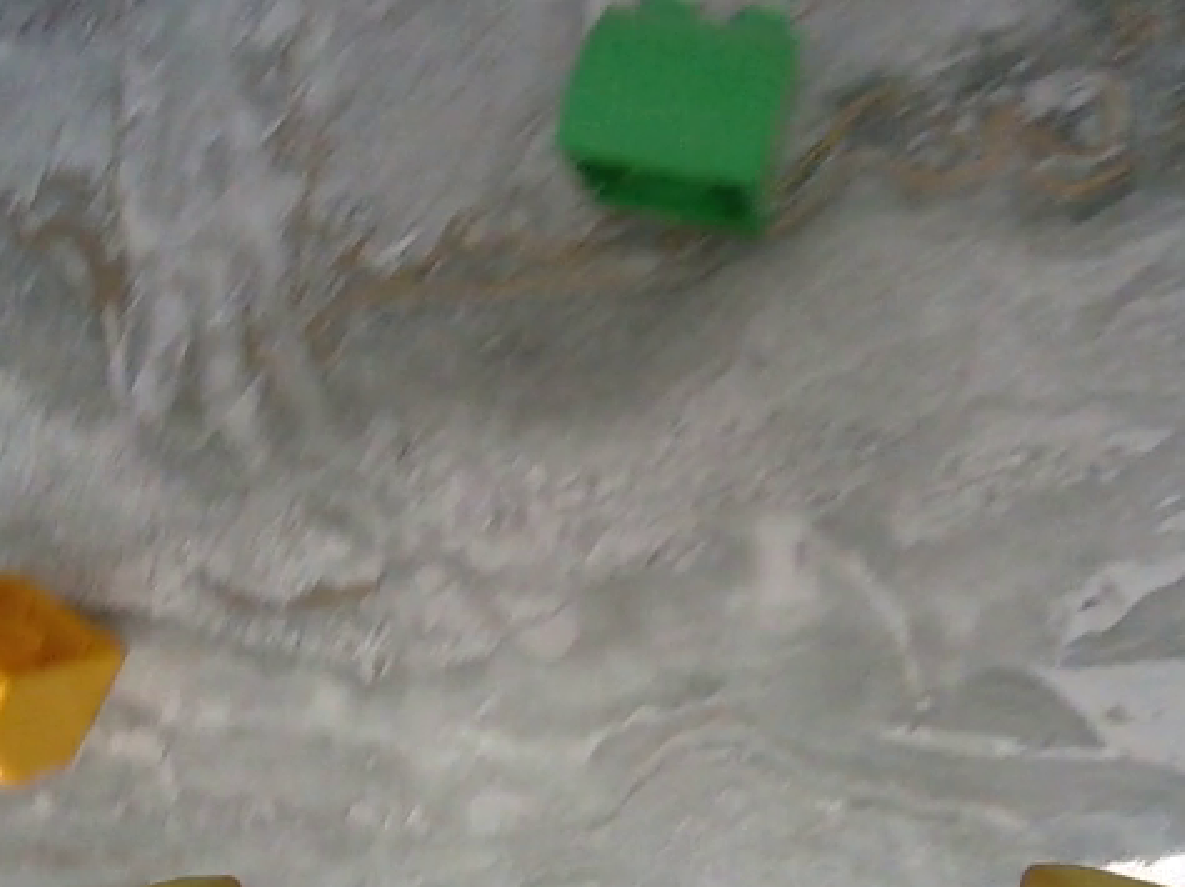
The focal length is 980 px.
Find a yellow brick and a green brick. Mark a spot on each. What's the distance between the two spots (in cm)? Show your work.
Yellow brick: at (11, 673), depth ≈ 17.5 cm
Green brick: at (678, 98), depth ≈ 14.4 cm
Difference across the image ≈ 14.8 cm
Depth difference = 17.5 - 14.4 = 3.1 cm
Total distance = √(difference across the image² + depth difference²) = √(14.8² + 3.1²) = 15.1 cm
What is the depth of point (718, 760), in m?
0.18
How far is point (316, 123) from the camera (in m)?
0.18
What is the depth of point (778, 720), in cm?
17.8
